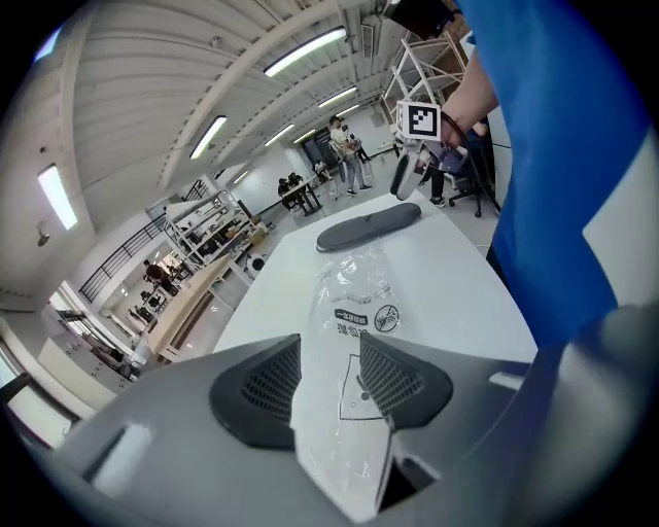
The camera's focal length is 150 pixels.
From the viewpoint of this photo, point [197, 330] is 231cm away.
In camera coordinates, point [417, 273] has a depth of 24cm.
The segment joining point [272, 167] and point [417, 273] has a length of 711cm.
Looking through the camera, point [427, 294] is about 20cm away.
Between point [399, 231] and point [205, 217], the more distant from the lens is point [205, 217].
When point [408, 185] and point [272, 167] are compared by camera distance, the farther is point [272, 167].
